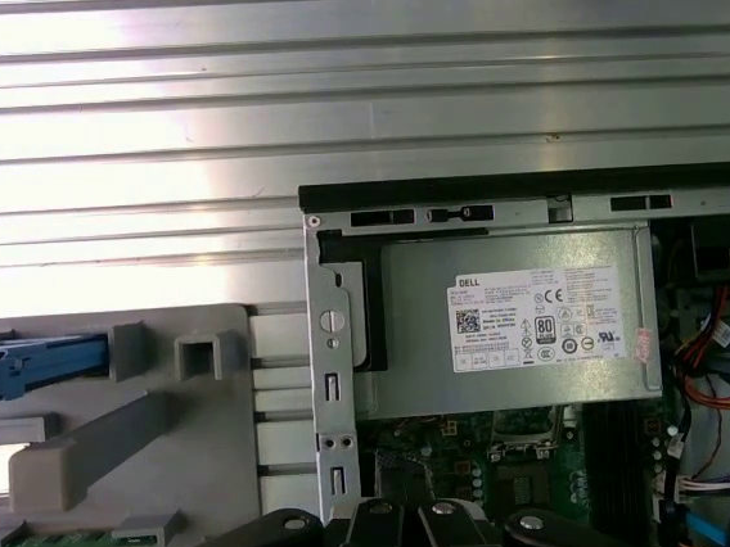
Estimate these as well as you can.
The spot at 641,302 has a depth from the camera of 22 cm.
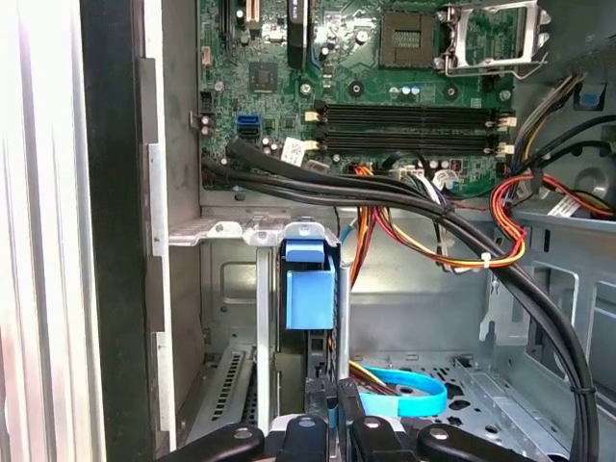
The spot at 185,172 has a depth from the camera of 27 cm.
